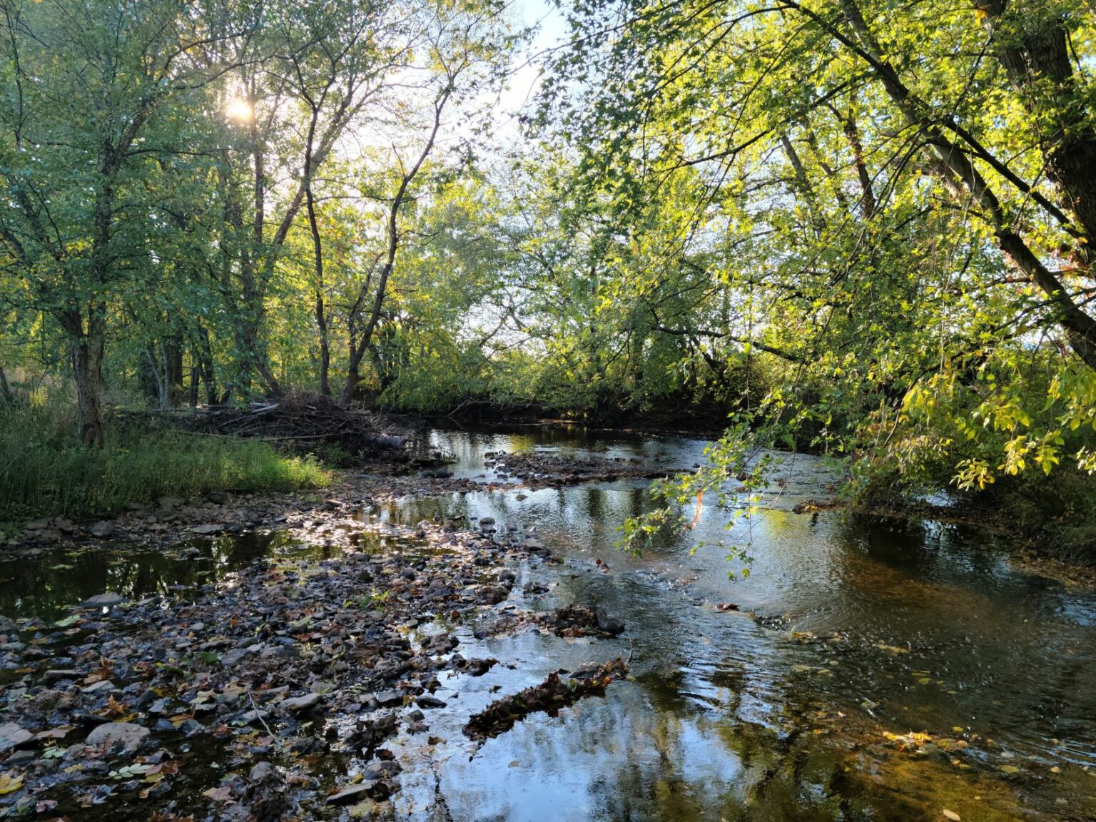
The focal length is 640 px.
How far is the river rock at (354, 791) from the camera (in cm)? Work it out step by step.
Opposite edges: (325, 801), (377, 781)
Physical span ≈ 35.6 cm
Span in the image = sqrt((377 - 325)^2 + (801 - 781)^2) = 56 px
Depth = focal length * physical span / span in the image = 640 * 35.6 / 56 = 406.9 cm
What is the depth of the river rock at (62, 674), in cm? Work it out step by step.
Opposite edges: (42, 675), (82, 675)
Physical span ≈ 34.3 cm
Span in the image = 82 - 42 = 40 px
Depth = focal length * physical span / span in the image = 640 * 34.3 / 40 = 548.8 cm
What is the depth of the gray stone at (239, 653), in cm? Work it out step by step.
Opposite edges: (221, 664), (262, 643)
Physical span ≈ 42.4 cm
Span in the image = sqrt((262 - 221)^2 + (664 - 643)^2) = 46 px
Depth = focal length * physical span / span in the image = 640 * 42.4 / 46 = 589.9 cm
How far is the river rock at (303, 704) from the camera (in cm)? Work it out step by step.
Opposite edges: (281, 708), (321, 695)
Physical span ≈ 34.2 cm
Span in the image = sqrt((321 - 281)^2 + (708 - 695)^2) = 42 px
Depth = focal length * physical span / span in the image = 640 * 34.2 / 42 = 521.1 cm
